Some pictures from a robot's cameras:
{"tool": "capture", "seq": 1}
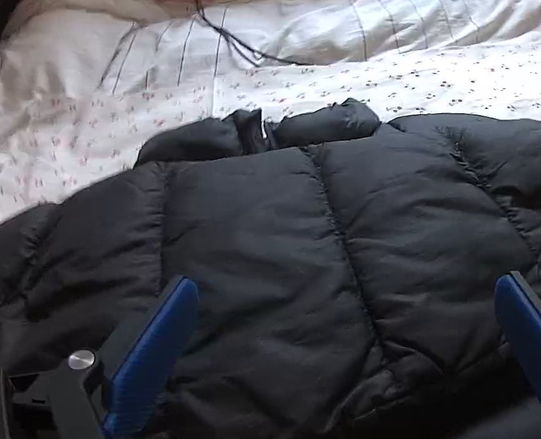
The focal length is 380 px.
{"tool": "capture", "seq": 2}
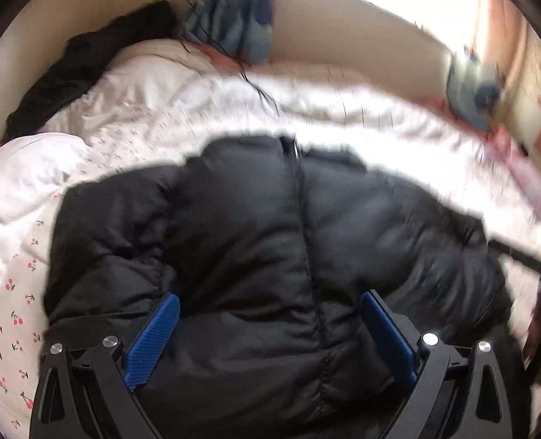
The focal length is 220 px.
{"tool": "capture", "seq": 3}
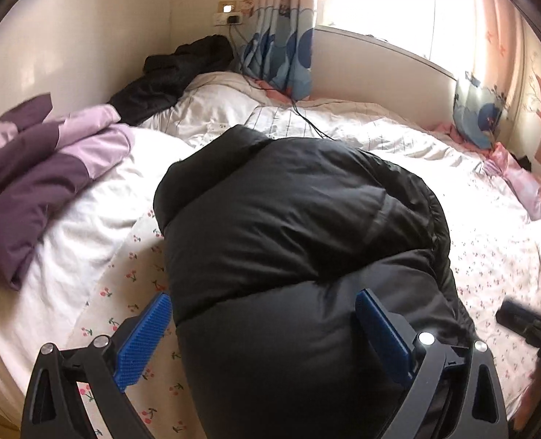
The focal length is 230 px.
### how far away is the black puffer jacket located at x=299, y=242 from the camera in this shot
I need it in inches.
5.2

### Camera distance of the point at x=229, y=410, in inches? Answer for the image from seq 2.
3.3

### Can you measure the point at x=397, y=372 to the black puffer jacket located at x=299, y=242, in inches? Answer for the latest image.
3.6

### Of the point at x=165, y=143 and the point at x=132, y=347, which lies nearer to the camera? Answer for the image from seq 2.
point at x=132, y=347

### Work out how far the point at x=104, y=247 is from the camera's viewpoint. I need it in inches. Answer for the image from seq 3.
8.2

